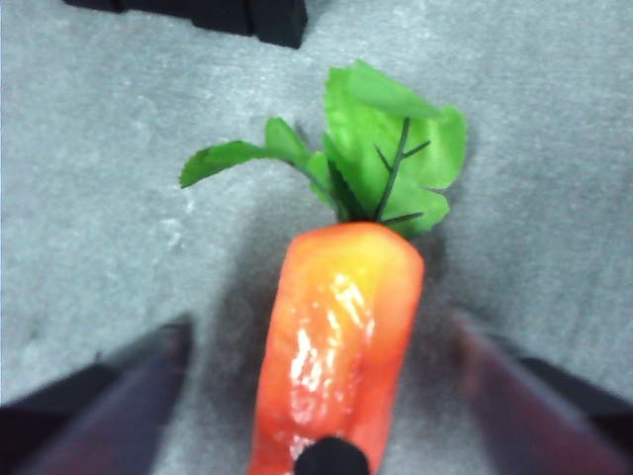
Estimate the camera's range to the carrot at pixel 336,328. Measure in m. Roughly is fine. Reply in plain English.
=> Depth: 0.11 m.
